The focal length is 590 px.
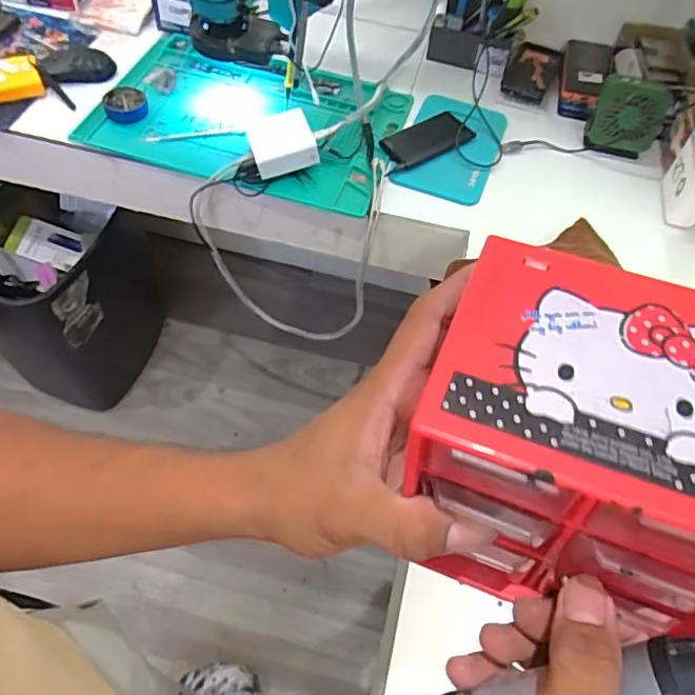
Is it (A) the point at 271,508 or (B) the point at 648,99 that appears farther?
(B) the point at 648,99

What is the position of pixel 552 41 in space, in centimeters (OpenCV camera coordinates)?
(34.9, -52.1, 98.7)

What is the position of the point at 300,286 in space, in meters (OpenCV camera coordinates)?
(-0.142, -0.185, 1.808)

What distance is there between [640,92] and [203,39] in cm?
59.8

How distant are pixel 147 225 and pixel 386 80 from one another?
98.4 cm

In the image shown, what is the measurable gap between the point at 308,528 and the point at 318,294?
5.166 ft

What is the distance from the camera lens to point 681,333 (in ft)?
0.66

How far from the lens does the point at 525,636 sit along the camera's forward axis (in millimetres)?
238

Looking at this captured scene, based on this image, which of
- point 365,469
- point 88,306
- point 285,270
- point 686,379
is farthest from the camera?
point 285,270

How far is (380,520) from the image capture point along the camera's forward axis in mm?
224

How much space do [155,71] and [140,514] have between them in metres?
0.84

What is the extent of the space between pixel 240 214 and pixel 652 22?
0.73 meters

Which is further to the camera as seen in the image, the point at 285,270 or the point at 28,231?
the point at 285,270

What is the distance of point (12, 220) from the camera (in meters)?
1.22

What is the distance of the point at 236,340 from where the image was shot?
1.62 metres

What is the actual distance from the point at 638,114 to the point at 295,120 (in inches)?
19.21

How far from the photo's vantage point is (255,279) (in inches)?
70.81

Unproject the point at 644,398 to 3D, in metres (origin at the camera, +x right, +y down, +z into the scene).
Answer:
(0.096, 0.016, 0.188)

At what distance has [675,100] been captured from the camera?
841 millimetres

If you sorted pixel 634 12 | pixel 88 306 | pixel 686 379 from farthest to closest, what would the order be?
pixel 88 306, pixel 634 12, pixel 686 379

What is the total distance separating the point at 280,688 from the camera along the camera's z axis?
117.8cm

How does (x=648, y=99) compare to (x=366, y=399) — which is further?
(x=648, y=99)

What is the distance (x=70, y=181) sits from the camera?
906mm
